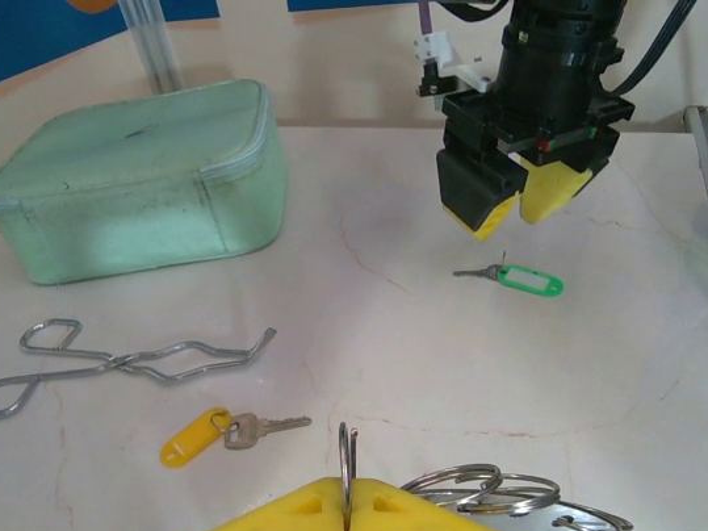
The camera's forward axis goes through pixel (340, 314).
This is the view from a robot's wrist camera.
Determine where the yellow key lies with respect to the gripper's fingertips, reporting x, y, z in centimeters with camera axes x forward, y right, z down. (21.9, -9.7, 4.6)
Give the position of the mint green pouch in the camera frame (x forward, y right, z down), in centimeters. (42.8, -15.0, -11.1)
